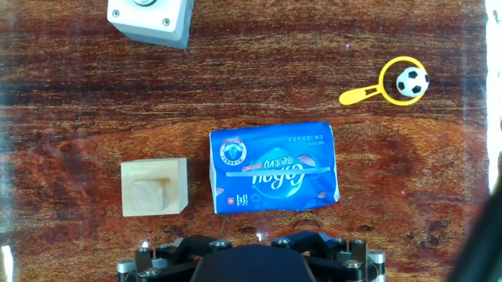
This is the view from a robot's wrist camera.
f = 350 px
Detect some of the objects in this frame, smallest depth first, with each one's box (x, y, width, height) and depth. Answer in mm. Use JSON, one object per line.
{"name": "wooden block", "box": [121, 158, 67, 58], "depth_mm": 354}
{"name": "blue tissue pack", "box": [209, 122, 131, 92], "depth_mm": 398}
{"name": "small soccer ball", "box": [396, 67, 33, 31], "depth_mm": 414}
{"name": "yellow plastic hoop", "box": [340, 56, 85, 50], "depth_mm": 444}

